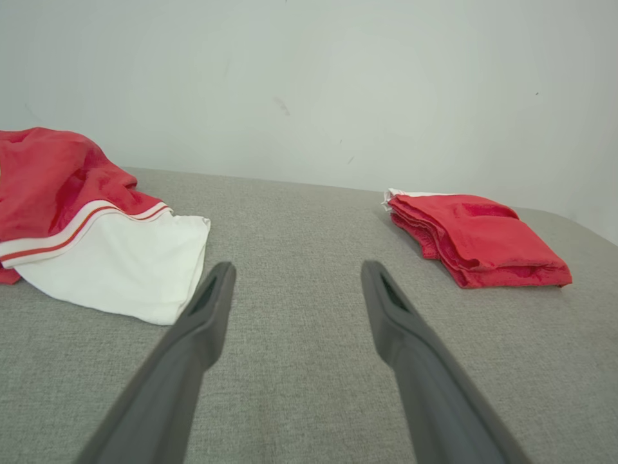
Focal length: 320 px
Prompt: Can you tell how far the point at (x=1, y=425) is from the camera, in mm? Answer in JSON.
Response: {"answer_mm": 136}

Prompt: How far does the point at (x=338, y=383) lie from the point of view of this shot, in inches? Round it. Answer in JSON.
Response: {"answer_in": 8}

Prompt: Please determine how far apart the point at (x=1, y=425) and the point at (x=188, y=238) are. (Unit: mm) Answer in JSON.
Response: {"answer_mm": 169}

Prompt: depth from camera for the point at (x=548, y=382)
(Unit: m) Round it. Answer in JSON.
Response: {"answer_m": 0.24}

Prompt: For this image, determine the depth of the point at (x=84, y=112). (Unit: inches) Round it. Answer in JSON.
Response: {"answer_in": 21}

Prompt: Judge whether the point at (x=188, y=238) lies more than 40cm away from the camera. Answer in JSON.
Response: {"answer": false}

